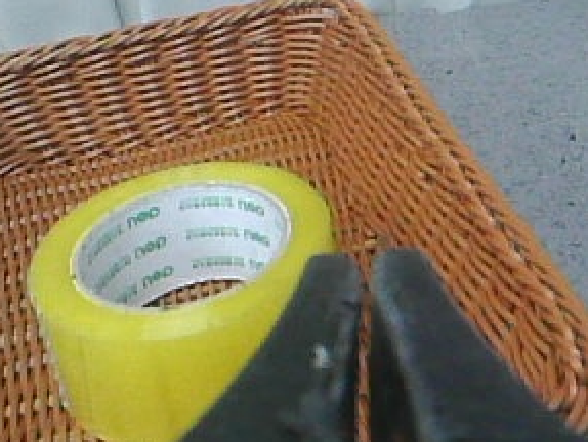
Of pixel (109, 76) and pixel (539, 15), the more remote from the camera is pixel (539, 15).
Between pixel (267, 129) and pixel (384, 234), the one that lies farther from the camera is pixel (267, 129).
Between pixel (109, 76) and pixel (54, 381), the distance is 19.2 cm.
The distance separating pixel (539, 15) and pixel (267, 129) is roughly 22.8 cm.
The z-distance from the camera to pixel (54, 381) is 40.7 cm.
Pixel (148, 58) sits 54.1 cm from the camera.
